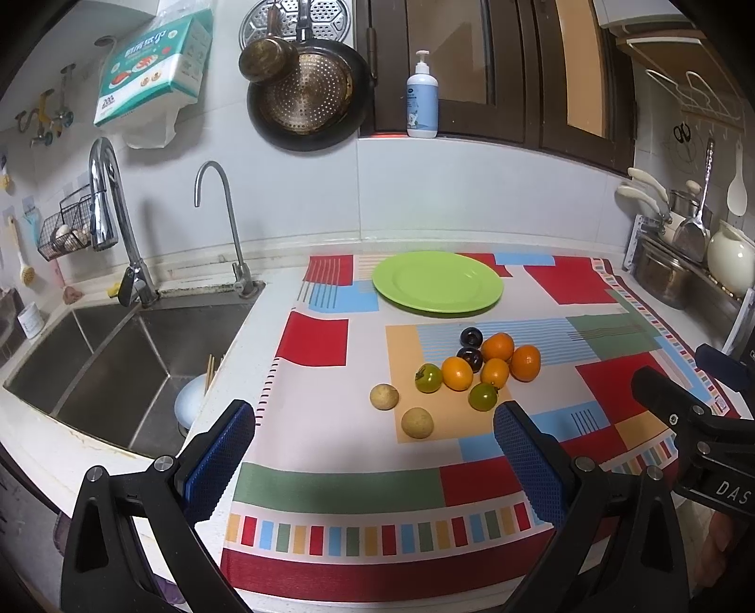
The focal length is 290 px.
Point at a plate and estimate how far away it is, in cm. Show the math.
Location: (438, 281)
Edge pixels: (371, 274), (503, 291)
Apparent size = √((503 - 371)² + (291 - 274)²) = 133 px
True size ≈ 21.8 cm
Depth = focal length × true size / apparent size = 290 × 21.8 / 133 = 47.5 cm
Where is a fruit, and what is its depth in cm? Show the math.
Location: (466, 372)
Edge pixels: (445, 385), (467, 363)
Apparent size = √((467 - 445)² + (385 - 363)²) = 31 px
True size ≈ 3.1 cm
Depth = focal length × true size / apparent size = 290 × 3.1 / 31 = 29.0 cm
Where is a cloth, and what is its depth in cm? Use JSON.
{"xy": [330, 401], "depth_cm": 28.4}
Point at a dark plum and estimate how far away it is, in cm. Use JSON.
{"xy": [471, 336], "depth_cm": 33.3}
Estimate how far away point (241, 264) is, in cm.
48.3
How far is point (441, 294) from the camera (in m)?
0.45
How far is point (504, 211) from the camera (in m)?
0.53
